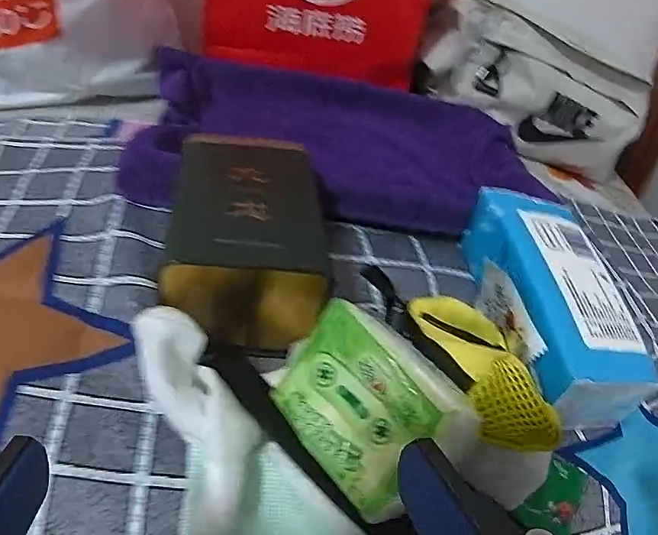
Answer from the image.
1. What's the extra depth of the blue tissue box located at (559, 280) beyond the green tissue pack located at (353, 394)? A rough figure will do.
By about 9 cm.
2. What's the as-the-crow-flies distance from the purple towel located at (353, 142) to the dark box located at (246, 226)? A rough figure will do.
25 cm
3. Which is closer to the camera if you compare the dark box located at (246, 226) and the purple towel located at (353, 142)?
The dark box is closest.
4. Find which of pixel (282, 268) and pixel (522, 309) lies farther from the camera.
Pixel (522, 309), it's more distant.
